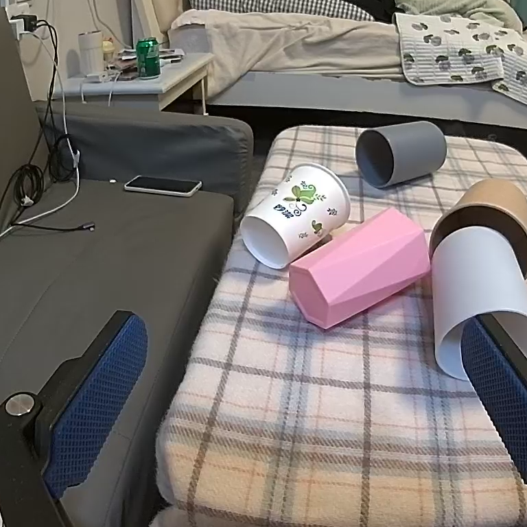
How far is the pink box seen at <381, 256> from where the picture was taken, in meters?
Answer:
0.298 m
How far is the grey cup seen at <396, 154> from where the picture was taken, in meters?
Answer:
0.463 m
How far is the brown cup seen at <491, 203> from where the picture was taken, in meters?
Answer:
0.301 m
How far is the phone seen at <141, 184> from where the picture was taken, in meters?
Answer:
0.884 m
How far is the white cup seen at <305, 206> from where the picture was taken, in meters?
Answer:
0.350 m
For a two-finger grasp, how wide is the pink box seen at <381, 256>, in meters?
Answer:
0.056 m
